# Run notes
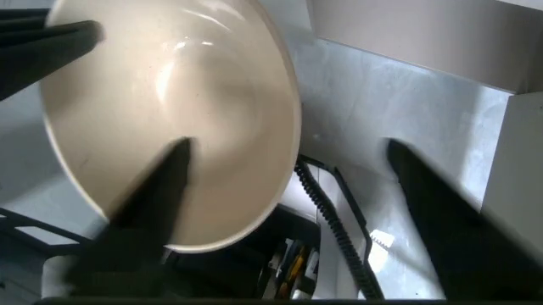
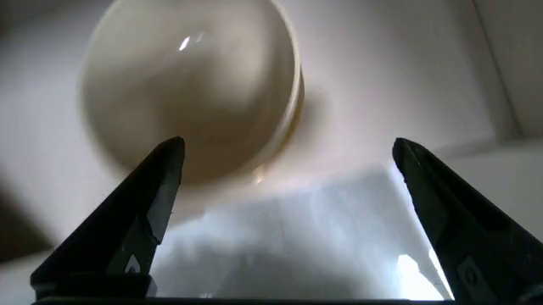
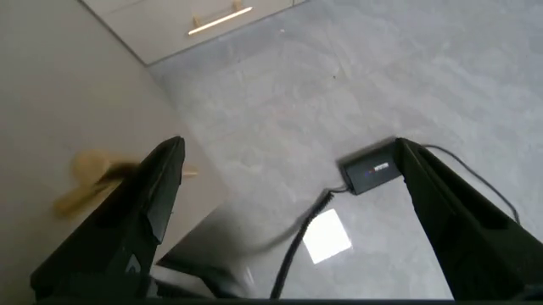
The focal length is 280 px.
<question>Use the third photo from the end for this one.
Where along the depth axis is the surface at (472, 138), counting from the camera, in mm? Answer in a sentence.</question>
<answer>The camera is 612 mm from the surface at (472, 138).</answer>
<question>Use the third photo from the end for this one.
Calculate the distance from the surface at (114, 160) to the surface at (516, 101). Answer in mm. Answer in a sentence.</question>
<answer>They're about 612 mm apart.</answer>
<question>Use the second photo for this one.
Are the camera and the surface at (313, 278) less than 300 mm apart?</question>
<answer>No.</answer>
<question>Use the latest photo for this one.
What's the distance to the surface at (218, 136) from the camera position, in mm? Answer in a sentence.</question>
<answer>The camera is 789 mm from the surface at (218, 136).</answer>
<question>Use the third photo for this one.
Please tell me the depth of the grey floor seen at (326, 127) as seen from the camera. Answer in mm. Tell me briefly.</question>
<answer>About 807 mm from the camera.</answer>
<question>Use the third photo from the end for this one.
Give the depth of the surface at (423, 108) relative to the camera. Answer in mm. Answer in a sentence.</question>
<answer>It's about 626 mm away.</answer>
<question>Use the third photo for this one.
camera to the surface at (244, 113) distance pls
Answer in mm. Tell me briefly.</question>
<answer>Approximately 805 mm.</answer>
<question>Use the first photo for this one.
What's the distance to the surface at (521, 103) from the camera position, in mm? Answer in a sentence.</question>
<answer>Its depth is about 458 mm.</answer>
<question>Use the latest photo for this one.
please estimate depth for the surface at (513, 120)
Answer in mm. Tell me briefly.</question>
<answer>Roughly 799 mm from the viewpoint.</answer>
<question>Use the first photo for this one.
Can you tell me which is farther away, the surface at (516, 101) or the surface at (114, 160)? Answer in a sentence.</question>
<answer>The surface at (516, 101) is the farther one.</answer>
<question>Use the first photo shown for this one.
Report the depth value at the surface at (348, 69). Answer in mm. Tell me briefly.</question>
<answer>651 mm, roughly.</answer>
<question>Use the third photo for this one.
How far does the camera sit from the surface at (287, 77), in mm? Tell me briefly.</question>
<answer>Close to 820 mm.</answer>
